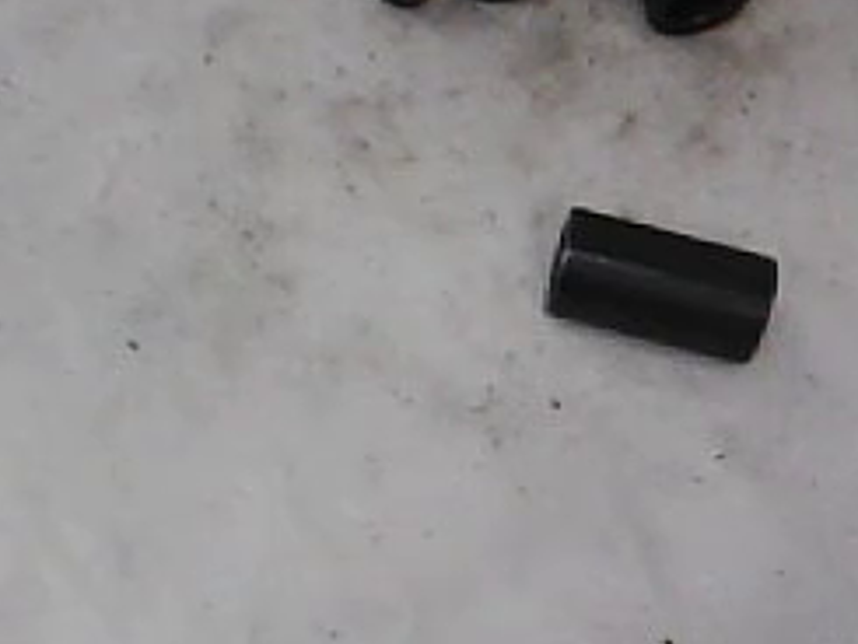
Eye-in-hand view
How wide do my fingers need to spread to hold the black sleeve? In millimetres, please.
Approx. 17 millimetres.
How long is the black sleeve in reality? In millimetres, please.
Approx. 34 millimetres.
